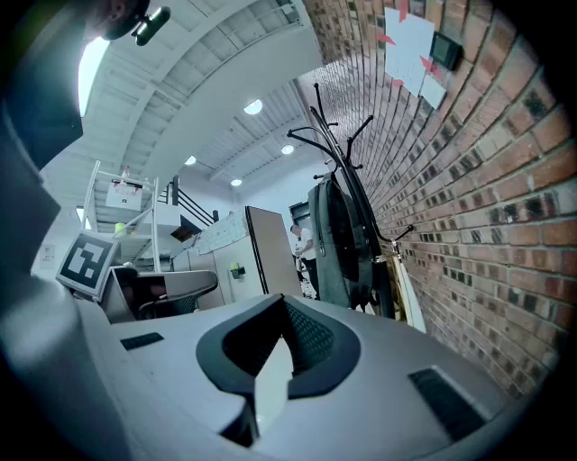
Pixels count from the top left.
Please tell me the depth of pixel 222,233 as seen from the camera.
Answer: 1.87 metres
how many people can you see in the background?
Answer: just one
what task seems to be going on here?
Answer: it's not clear, as the gripper doesn't seem to be doing anything obvious in this office-like room.
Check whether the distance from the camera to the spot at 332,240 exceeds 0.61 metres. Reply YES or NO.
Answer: NO
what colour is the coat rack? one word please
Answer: black
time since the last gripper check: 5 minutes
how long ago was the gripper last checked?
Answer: it was last checked 5 minutes ago.
